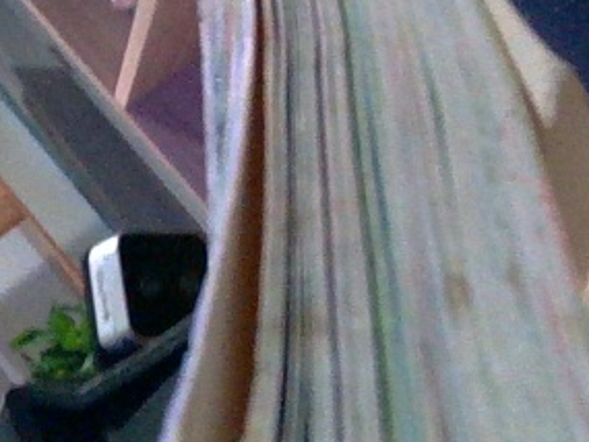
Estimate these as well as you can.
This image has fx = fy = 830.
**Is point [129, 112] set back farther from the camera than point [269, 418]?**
yes

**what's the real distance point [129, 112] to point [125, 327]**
approx 53.8 centimetres

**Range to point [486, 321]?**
I'd say 6.5 centimetres.

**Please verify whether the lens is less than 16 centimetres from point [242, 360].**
yes

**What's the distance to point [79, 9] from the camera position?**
Roughly 78.8 centimetres from the viewpoint.

